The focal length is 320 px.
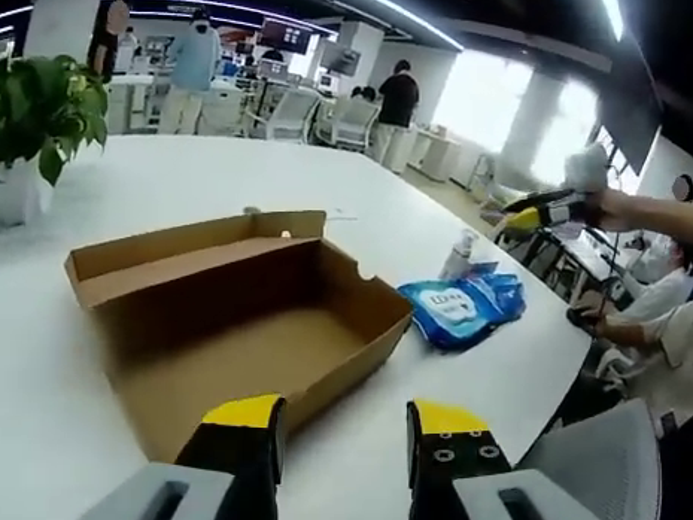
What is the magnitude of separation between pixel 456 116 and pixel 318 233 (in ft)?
16.792

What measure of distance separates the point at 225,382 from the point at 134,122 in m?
3.461

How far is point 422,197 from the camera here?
3.443 feet

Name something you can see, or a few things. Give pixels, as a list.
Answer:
- white pot [18,194]

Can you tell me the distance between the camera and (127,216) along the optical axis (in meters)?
0.451

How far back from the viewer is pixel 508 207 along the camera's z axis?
0.477m

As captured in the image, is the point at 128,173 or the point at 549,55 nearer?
the point at 128,173

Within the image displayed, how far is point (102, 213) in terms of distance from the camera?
1.414 feet

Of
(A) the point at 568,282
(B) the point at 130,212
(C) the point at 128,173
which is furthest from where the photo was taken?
(A) the point at 568,282

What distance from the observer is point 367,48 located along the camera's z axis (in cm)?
492.1

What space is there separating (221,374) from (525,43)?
504.1 centimetres

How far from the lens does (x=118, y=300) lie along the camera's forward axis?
0.709ft

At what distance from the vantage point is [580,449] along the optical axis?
23.6 cm

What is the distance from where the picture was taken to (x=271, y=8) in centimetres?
450.6

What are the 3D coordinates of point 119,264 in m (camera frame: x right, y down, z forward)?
(-0.293, 0.007, 0.330)

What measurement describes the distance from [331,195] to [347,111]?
2604 millimetres

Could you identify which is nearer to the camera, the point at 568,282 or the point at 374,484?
the point at 374,484

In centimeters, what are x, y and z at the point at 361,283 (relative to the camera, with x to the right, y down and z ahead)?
(1.8, 2.8, 37.2)
